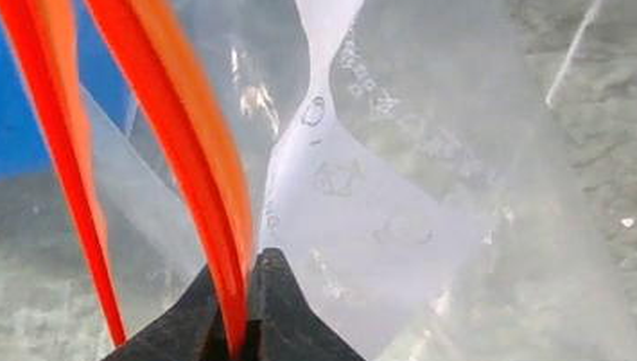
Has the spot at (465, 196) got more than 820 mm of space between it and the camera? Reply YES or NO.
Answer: NO.
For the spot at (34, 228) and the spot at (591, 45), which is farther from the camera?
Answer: The spot at (34, 228).
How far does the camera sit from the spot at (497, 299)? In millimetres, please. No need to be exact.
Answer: About 330 mm.
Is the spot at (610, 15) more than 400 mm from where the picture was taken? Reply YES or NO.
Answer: NO.
